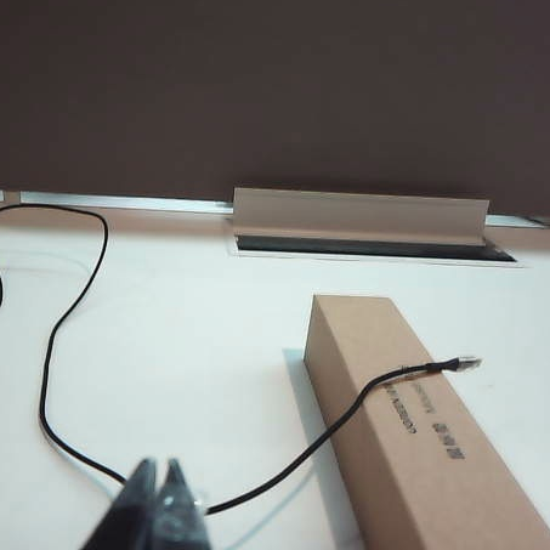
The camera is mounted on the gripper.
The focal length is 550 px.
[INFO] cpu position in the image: Not in this picture
[INFO] the cardboard box at [423, 442] offset from gripper (L/R): Right: 12 centimetres
